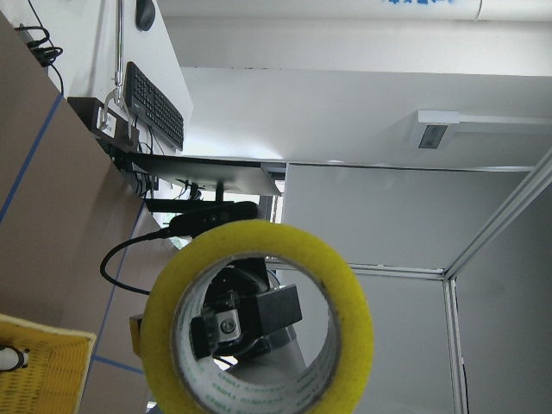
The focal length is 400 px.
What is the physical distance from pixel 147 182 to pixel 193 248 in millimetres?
1109

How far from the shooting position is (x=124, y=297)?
3.380ft

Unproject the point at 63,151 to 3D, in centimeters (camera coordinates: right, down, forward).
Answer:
(-39.9, -10.8, 75.0)

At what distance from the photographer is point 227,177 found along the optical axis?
102.8 centimetres

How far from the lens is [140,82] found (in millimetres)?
1204

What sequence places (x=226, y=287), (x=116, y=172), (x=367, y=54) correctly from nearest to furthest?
(x=226, y=287) → (x=116, y=172) → (x=367, y=54)

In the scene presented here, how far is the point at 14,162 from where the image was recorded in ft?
2.08

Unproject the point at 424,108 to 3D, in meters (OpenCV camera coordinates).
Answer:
(0.898, -0.607, 2.419)

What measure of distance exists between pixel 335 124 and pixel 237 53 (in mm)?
768

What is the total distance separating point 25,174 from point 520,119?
263.0 cm

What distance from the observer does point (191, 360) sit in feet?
0.72

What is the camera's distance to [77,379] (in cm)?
73.1

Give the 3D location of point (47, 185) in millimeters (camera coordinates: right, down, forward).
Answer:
(-408, -42, 715)

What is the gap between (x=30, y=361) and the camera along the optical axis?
0.69 meters

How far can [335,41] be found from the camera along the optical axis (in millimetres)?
2290

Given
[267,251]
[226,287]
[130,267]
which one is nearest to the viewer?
[267,251]

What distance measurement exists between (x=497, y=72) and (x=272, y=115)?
1.30m

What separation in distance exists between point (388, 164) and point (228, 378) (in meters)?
2.93

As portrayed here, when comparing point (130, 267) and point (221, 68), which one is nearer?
point (130, 267)

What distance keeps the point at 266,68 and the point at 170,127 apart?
0.99m

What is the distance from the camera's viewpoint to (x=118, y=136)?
3.291 feet

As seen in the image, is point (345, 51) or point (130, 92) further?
point (345, 51)

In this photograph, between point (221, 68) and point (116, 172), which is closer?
point (116, 172)
